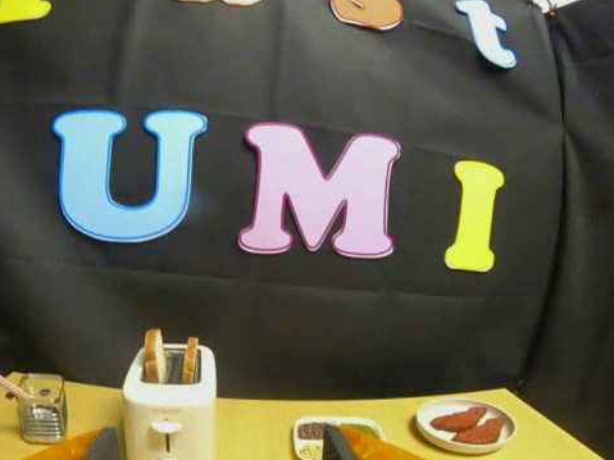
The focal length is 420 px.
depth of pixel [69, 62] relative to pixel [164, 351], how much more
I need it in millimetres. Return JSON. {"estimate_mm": 147}
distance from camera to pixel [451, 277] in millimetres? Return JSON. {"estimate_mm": 993}
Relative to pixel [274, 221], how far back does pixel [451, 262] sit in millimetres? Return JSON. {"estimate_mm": 130}
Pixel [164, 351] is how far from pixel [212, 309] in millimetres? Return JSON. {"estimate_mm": 233}
